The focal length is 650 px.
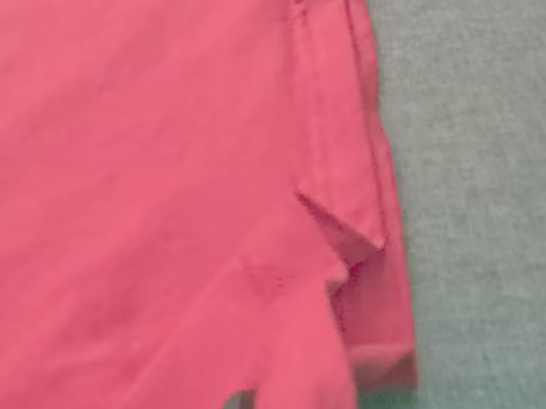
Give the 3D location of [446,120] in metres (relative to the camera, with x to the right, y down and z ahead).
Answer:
(0.047, -0.022, 0.188)

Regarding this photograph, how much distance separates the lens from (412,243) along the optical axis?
161mm

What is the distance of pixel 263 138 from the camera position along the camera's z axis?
0.594 ft

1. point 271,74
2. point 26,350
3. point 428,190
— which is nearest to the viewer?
point 26,350

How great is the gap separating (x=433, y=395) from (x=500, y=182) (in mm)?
63

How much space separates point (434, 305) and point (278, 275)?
0.04 meters

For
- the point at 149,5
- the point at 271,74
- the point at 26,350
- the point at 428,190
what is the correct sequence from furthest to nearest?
the point at 149,5 > the point at 271,74 > the point at 428,190 > the point at 26,350

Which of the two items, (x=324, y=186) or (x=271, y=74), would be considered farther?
(x=271, y=74)

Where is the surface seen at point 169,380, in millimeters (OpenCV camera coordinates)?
(-21, 35, 127)

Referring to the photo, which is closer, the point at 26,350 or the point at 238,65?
the point at 26,350

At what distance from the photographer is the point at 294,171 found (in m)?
0.17

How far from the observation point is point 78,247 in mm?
164

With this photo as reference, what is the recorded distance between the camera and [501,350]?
0.14 metres

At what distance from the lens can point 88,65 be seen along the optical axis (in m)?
0.22

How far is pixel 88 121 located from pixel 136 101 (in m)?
0.01

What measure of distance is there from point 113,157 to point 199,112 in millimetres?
27

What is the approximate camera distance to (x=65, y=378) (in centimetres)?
13.8

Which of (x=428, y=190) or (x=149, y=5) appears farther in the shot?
(x=149, y=5)

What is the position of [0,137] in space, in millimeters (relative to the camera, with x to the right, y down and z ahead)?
(-80, -19, 198)

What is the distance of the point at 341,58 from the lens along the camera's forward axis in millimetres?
197

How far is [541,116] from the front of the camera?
0.18 m

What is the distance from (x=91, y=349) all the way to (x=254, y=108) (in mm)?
83
